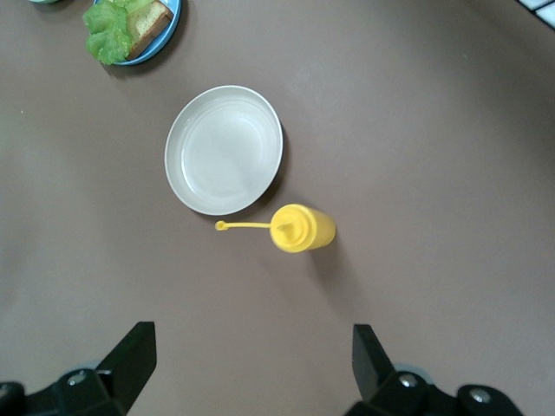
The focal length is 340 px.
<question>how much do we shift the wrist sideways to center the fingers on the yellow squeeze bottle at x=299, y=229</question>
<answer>right by 3.1 centimeters</answer>
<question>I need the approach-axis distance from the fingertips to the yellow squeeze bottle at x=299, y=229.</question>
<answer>16.0 centimeters</answer>
